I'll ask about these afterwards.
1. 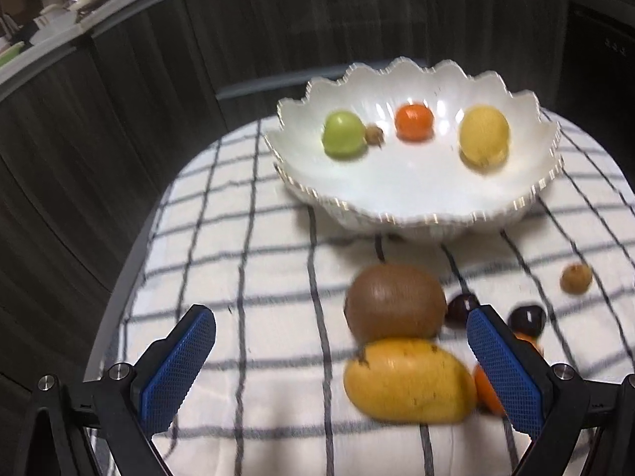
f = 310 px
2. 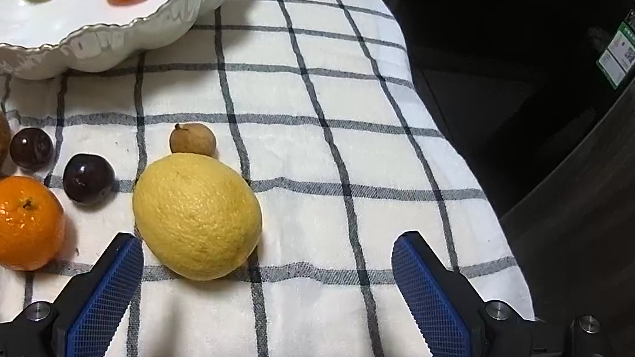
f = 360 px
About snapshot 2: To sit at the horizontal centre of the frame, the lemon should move right.
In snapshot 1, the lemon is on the right.
